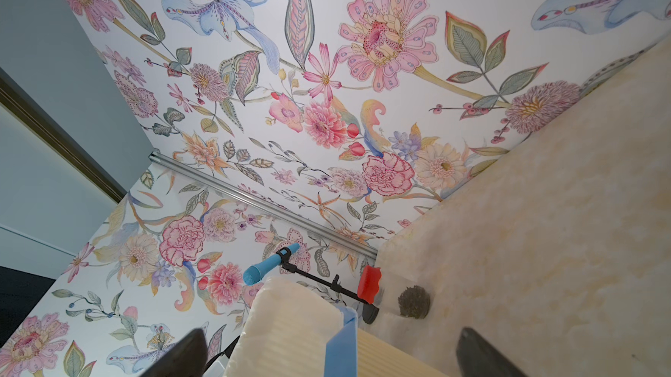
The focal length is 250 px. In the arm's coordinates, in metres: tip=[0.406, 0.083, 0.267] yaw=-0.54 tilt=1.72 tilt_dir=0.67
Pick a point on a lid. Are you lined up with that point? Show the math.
Lid: pixel (369, 286)
Spot straight below the gripper: below the image
Error right in the image ≈ -0.098 m
Error up in the image ≈ 0.414 m
Image right, in the arm's axes = (cos(yaw), sin(yaw)) = (cos(-0.54), sin(-0.54)) = (0.858, -0.514)
Image up, in the arm's axes = (-sin(yaw), cos(yaw)) = (0.514, 0.858)
Move = error right × image right + error up × image up = -0.098 × (0.858, -0.514) + 0.414 × (0.514, 0.858) = (0.129, 0.406) m
Target = tip + move = (0.406, 0.083) + (0.129, 0.406) = (0.535, 0.489) m
Length of the move = √(0.129² + 0.406²) = 0.426 m
Lined up (within 0.02 m)? 0.426 ≥ 0.02, so no
